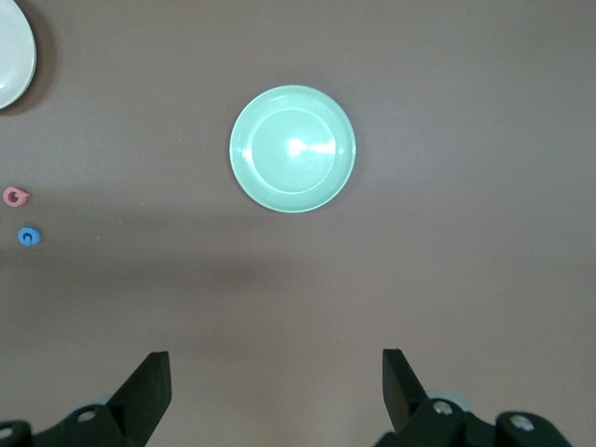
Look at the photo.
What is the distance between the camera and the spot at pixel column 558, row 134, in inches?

Around 22.9 in.

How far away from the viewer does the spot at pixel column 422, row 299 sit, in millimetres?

It's roughly 623 mm from the lens.

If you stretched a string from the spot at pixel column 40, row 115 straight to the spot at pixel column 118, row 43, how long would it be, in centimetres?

17.7 cm or so.

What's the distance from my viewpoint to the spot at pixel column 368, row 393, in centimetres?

Close to 64.9 cm.

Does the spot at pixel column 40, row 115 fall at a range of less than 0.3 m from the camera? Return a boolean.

False

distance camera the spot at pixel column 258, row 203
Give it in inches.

It's 23.8 in away.

